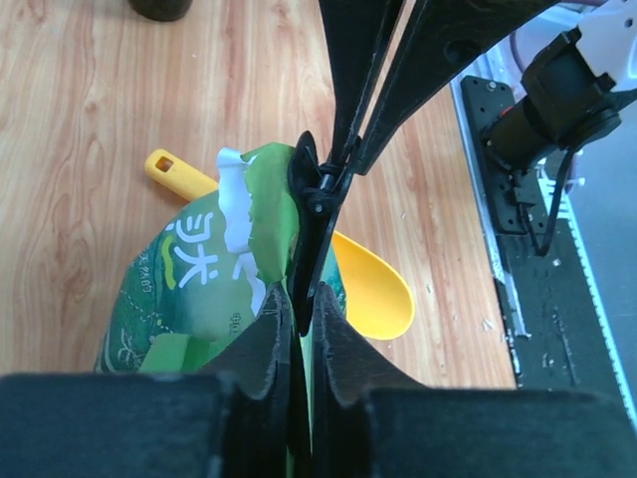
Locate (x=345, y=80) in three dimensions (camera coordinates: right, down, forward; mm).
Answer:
(8, -47, 128)

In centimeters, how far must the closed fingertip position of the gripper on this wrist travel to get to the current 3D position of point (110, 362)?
11.7

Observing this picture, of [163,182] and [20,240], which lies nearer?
[20,240]

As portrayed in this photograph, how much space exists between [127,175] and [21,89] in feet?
0.357

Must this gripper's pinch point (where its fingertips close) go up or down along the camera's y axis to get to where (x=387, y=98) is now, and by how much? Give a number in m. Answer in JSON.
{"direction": "up", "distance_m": 0.061}

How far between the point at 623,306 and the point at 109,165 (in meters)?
0.522

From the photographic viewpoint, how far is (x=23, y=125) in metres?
0.320

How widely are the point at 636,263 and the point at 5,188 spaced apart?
2.044 feet

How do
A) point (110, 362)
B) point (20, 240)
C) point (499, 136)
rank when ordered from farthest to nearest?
point (499, 136) → point (20, 240) → point (110, 362)

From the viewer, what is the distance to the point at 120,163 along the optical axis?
0.337m

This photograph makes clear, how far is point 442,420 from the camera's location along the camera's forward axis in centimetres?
3.1

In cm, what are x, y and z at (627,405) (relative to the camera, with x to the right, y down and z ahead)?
(29.4, 15.9, 41.3)

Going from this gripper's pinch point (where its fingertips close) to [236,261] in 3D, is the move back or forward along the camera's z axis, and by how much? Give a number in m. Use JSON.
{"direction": "forward", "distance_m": 0.020}

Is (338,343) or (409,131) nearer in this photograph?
(338,343)

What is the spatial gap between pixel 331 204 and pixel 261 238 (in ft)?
0.089

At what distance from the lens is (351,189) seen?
40.5cm

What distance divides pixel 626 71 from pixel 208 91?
341 mm

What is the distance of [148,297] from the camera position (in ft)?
0.623

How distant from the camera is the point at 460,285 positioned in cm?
40.6

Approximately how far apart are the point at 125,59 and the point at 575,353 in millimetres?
498

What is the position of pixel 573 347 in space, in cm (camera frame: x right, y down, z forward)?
(24.6, 10.4, 41.8)

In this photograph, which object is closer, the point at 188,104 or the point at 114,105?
the point at 114,105

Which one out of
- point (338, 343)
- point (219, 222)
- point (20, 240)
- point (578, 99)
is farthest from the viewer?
point (578, 99)

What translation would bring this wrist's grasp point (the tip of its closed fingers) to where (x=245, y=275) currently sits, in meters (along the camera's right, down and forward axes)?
(-0.023, -0.005, 0.018)

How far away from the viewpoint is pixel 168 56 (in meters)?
0.390

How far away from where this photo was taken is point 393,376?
75 millimetres

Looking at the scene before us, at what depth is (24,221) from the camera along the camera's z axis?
29.5 cm
